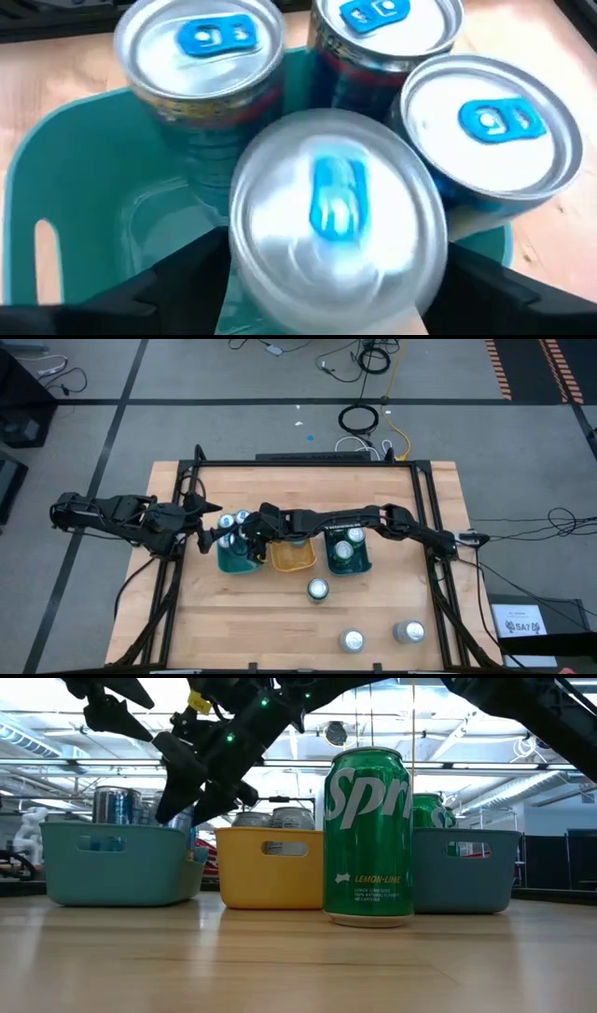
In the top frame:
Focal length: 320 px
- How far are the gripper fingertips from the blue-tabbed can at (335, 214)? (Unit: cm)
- Around 3.7 cm, I'd say.
